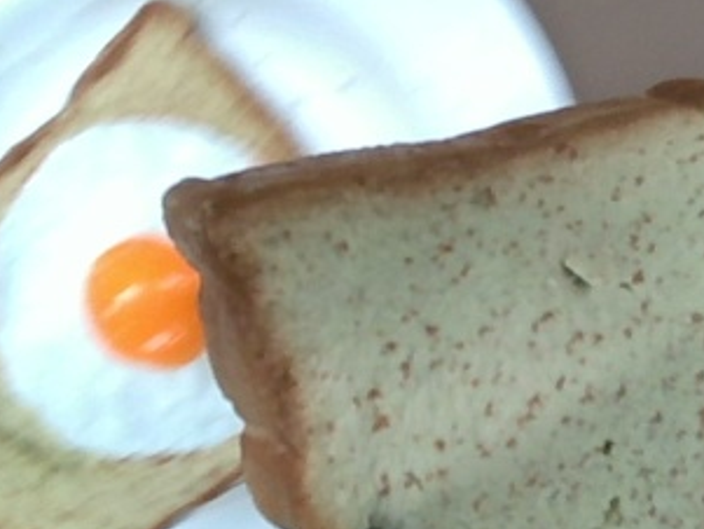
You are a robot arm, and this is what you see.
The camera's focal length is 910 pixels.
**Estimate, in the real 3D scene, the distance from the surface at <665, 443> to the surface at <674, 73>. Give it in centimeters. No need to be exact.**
It comes to 13 centimeters.

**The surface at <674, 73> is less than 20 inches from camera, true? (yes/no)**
yes

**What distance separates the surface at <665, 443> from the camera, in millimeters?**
Somewhere near 182 millimeters.

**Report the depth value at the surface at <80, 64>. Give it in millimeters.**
Roughly 251 millimeters from the viewpoint.

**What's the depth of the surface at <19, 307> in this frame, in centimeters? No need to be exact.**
Somewhere near 26 centimeters.

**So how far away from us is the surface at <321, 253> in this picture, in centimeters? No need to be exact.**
Roughly 13 centimeters.

